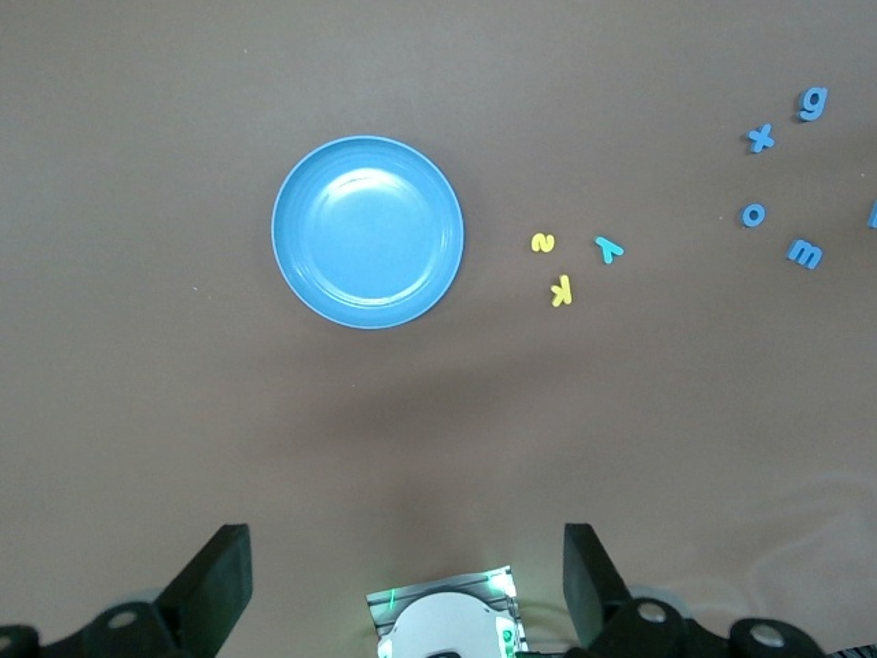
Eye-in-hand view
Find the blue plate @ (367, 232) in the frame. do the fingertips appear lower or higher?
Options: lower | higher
lower
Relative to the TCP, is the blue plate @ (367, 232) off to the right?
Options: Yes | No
No
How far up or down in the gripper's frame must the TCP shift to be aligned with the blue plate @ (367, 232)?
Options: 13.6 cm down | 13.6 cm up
13.6 cm up
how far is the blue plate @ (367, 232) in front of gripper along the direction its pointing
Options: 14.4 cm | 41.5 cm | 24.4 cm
41.5 cm
